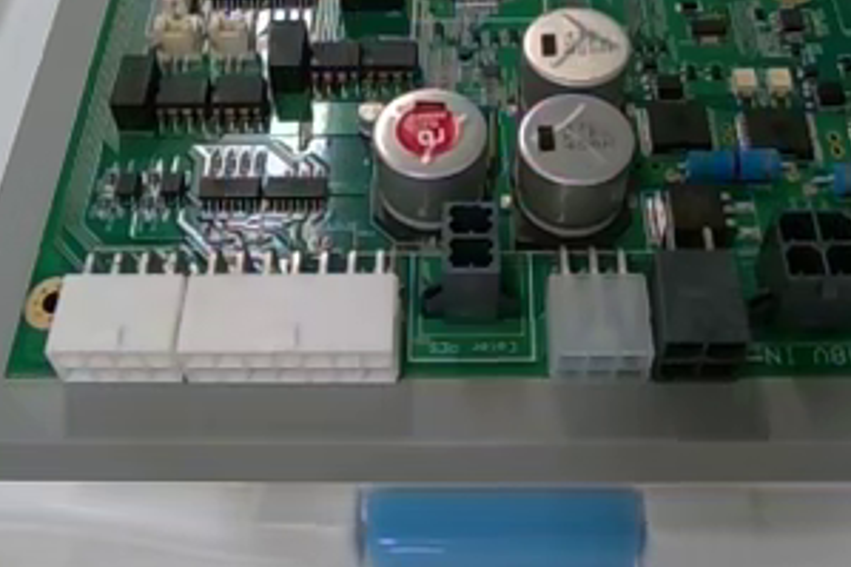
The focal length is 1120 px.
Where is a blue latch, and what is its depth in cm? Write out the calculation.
Location: (493, 557)
Edge pixels: (360, 557), (641, 557)
Apparent size = 641 − 360 = 281 px
Physical size ≈ 5.1 cm
Distance from the camera = focal length × physical size / apparent size = 1120 × 5.1 / 281 = 20.3 cm
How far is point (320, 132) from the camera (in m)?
0.196
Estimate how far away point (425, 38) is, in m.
0.210
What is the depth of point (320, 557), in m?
0.209
